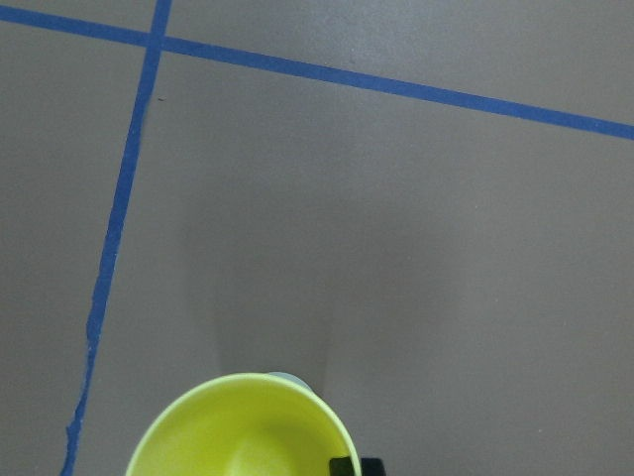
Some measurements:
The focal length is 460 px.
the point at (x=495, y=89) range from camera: 32.1 cm
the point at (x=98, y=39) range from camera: 30.6 cm
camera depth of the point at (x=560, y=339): 31.5 cm
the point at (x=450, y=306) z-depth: 31.1 cm
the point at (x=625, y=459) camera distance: 31.3 cm
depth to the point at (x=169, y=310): 30.0 cm
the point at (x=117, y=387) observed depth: 29.5 cm
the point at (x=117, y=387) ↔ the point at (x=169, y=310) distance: 5.9 cm
